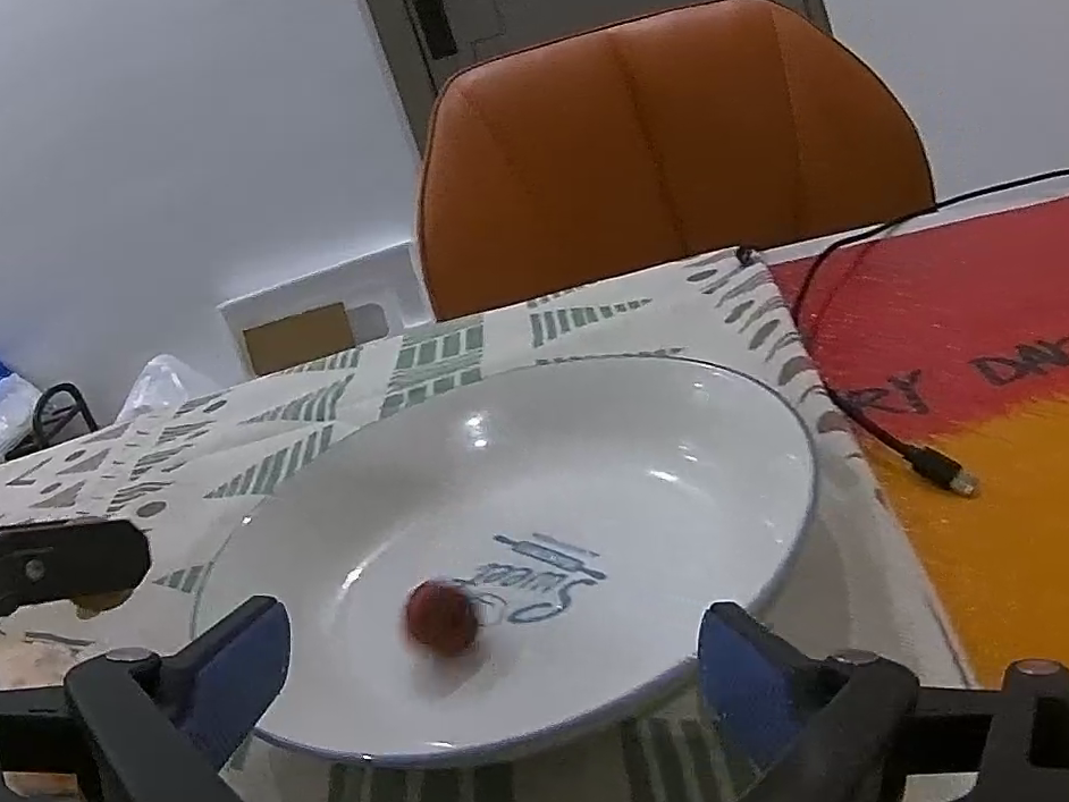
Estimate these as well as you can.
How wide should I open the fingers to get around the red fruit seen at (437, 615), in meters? 0.023
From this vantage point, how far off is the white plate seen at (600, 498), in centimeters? 30.7
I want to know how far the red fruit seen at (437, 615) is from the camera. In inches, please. 10.1
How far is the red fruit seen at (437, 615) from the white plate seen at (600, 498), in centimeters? 8.2
